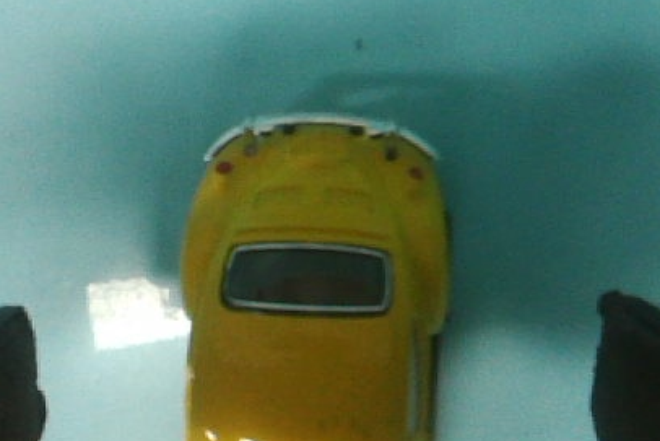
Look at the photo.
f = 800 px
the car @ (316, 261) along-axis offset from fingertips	0.005 meters
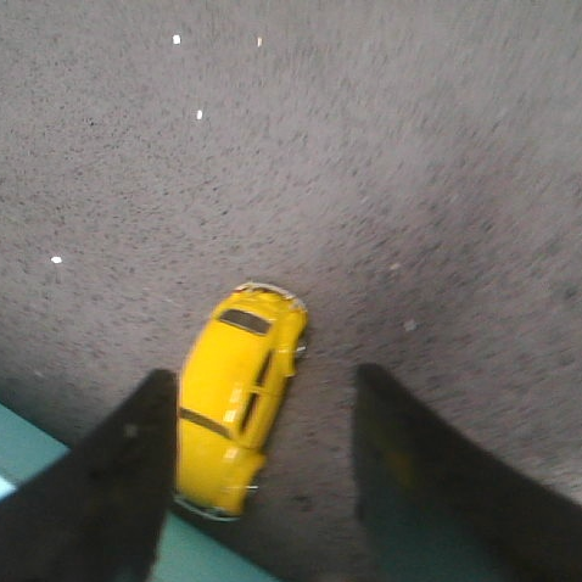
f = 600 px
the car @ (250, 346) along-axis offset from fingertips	0.147 meters
